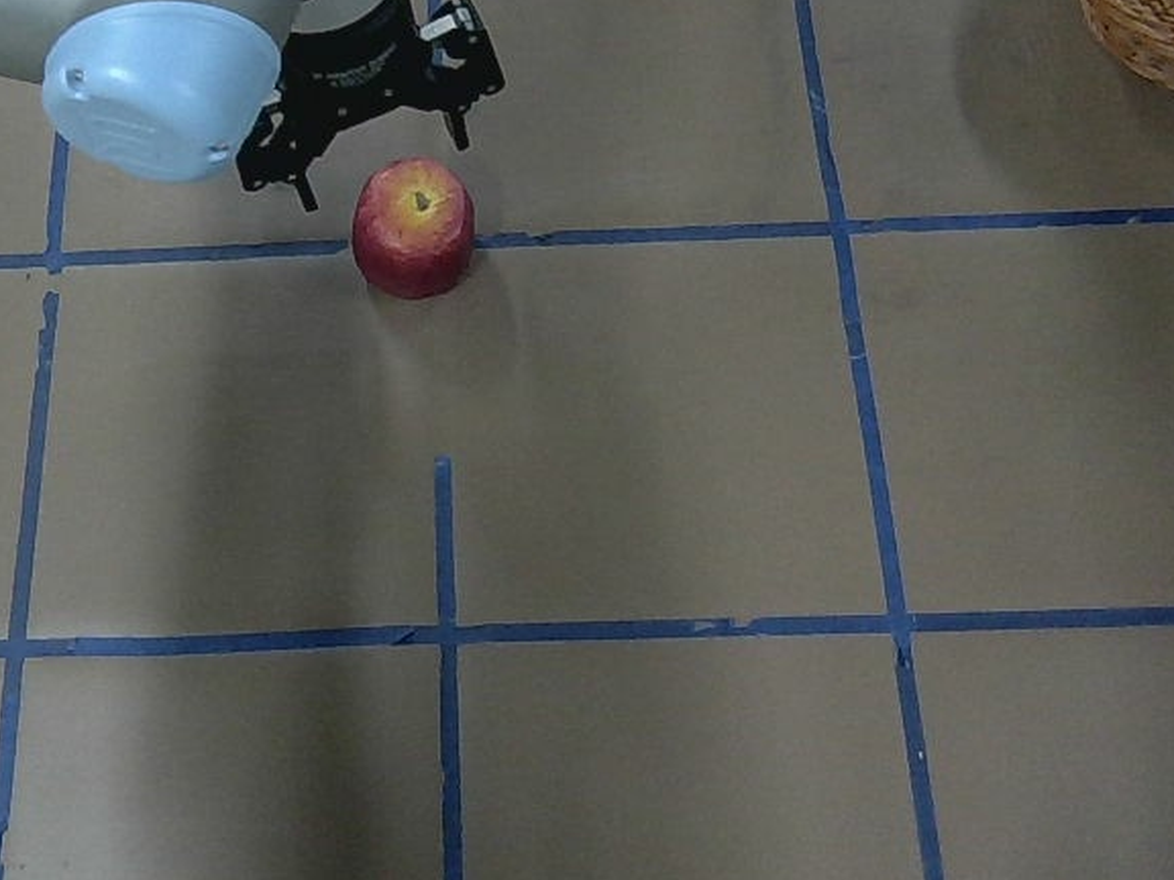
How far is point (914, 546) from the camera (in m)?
0.795
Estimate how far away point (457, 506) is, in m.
0.814
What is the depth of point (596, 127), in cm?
90.9
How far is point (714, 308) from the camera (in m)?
0.860
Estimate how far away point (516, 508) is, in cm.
81.0
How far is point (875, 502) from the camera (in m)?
0.803
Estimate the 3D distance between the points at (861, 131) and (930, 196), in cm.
6.0
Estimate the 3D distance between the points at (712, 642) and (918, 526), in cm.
13.7
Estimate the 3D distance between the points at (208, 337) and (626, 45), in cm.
33.3
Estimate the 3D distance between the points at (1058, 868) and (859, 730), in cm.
11.4
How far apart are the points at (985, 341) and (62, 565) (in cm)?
55.2
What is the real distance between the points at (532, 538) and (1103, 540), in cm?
31.7
